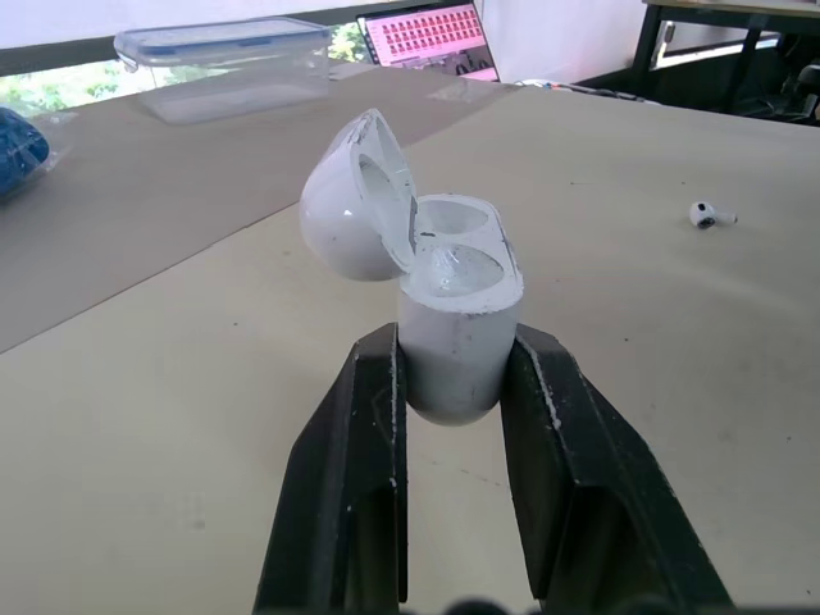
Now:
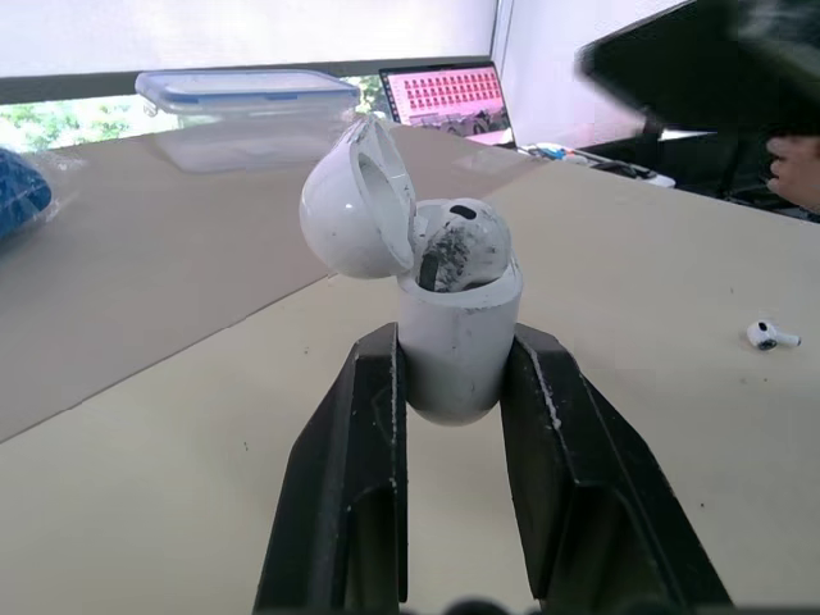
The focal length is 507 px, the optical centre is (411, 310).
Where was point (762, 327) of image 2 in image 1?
[701, 207]
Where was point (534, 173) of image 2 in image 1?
[507, 100]
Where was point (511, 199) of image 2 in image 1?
[482, 123]
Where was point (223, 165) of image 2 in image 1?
[206, 115]
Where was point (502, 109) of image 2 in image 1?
[484, 47]
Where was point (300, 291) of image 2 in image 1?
[280, 211]
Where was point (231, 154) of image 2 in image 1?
[212, 103]
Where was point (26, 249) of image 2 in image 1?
[32, 196]
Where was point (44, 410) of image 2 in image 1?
[65, 312]
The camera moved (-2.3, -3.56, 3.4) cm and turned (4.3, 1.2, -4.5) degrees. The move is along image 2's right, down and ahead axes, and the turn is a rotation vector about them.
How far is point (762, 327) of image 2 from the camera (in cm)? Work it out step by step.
Same point in image 1: (701, 207)
Lens distortion: small
Corrected for the turn = (701, 207) rotated by (-4.3, -1.2, 4.5) degrees = (690, 269)
Disparity in x = 690 - 762 = -72 px
Pixels from centre = 690 - 411 = 279 px
Depth = (focal length * move right - pixels from centre * move ahead) / disparity = (507 * (-2.3) - 279 * 3.4) / (-72) = (-1166.1 - 948.6) / (-72) = -2114.7 / (-72) = 29.4 cm
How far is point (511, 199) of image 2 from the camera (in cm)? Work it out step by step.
Same point in image 1: (482, 123)
Lens distortion: small
Corrected for the turn = (482, 123) rotated by (-4.3, -1.2, 4.5) degrees = (482, 171)
Disparity in x = 482 - 511 = -29 px
Pixels from centre = 482 - 411 = 71 px
Depth = (focal length * move right - pixels from centre * move ahead) / disparity = (507 * (-2.3) - 71 * 3.4) / (-29) = (-1166.1 - 241.4) / (-29) = -1407.5 / (-29) = 48.5 cm
